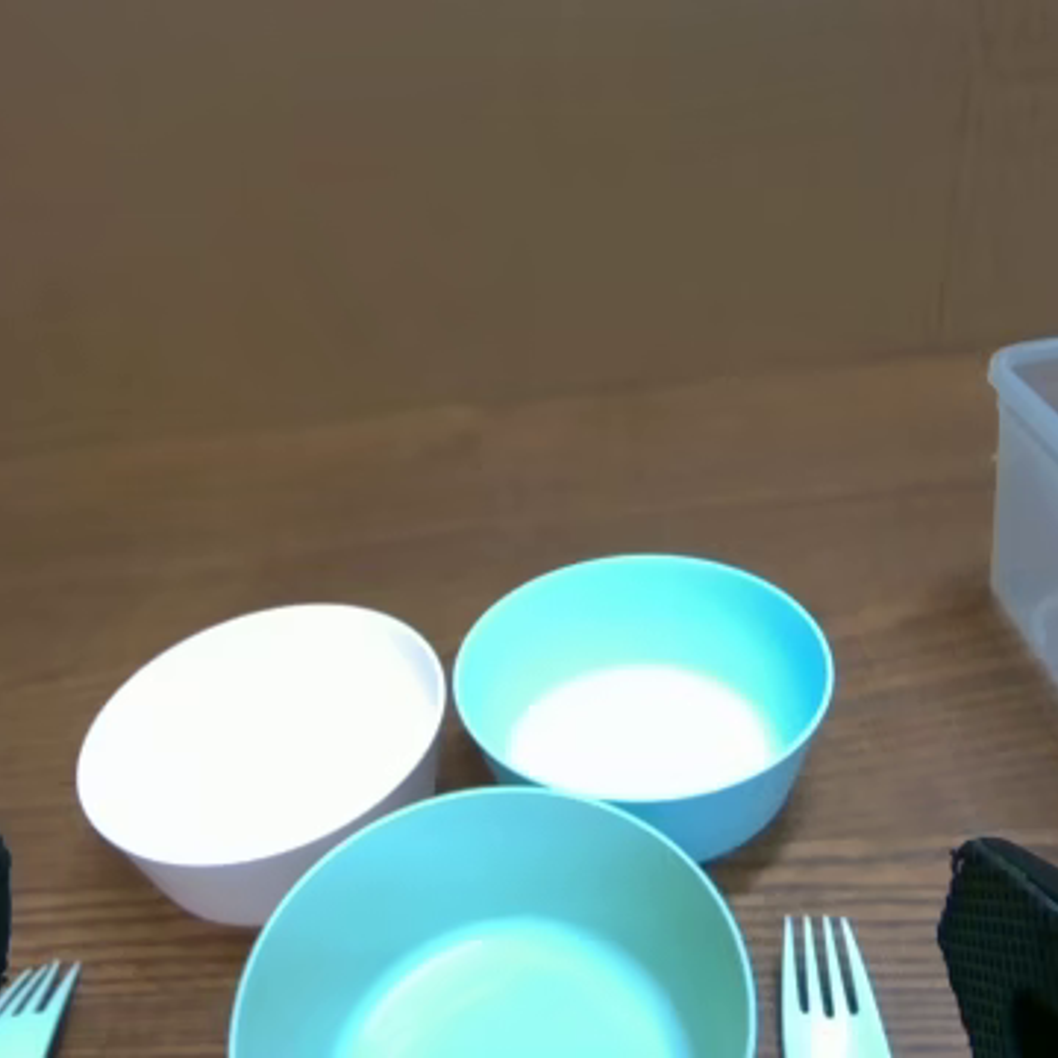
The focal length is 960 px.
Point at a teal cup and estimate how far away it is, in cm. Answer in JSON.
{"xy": [648, 662], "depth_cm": 37.0}
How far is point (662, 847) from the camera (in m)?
0.244
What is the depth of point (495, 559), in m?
0.458
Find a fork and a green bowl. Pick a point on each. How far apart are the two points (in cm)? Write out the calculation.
Fork: at (830, 1012), depth: about 24.4 cm
Green bowl: at (504, 927), depth: about 27.3 cm
Gap in the image plane: about 8.4 cm
Depth gap = 27.3 - 24.4 = 2.9 cm
Straight-line distance = sqrt(gap in the image plane^2 + depth gap^2) = sqrt(8.4^2 + 2.9^2) = 8.9 cm
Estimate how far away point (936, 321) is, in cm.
57.3
